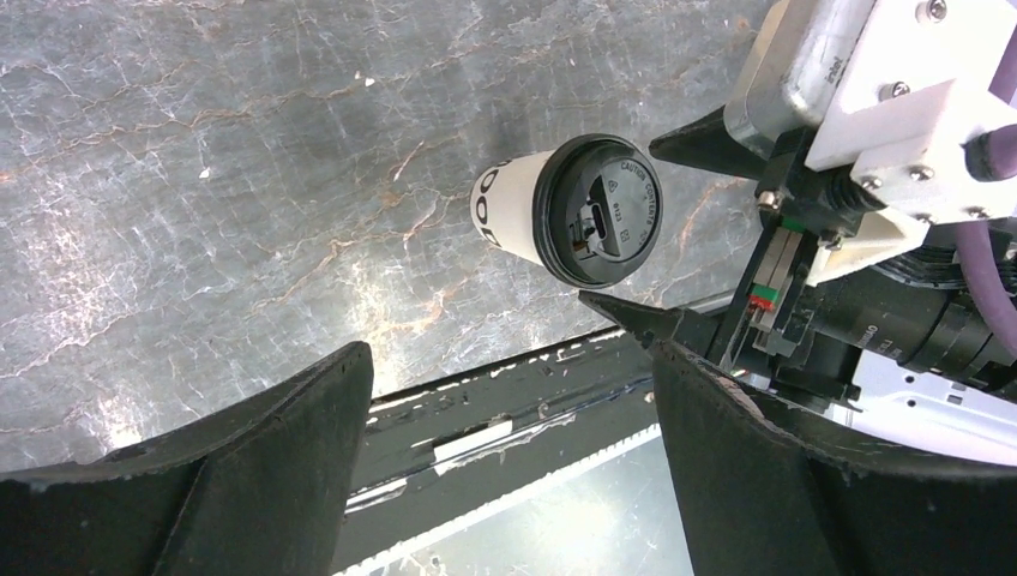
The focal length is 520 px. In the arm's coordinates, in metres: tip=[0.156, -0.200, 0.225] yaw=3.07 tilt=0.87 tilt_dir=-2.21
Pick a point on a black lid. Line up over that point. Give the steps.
Black lid: pixel (599, 185)
Where the gripper would land: (328, 269)
Offset right in the image ≈ 0.120 m
Offset up in the image ≈ 0.051 m
Image right, in the arm's axes = (cos(yaw), sin(yaw)) = (cos(3.07), sin(3.07)) = (-0.997, 0.072)
Image up, in the arm's axes = (-sin(yaw), cos(yaw)) = (-0.072, -0.997)
Move = offset right · image right + offset up · image up = 0.120 · (-0.997, 0.072) + 0.051 · (-0.072, -0.997) = (-0.123, -0.042) m
Target = tip + move = (0.156, -0.200) + (-0.123, -0.042) = (0.033, -0.242) m
Distance to move = √((-0.123)² + (-0.042)²) = 0.130 m
Already lined up (within 0.02 m)? 0.130 ≥ 0.02, so no
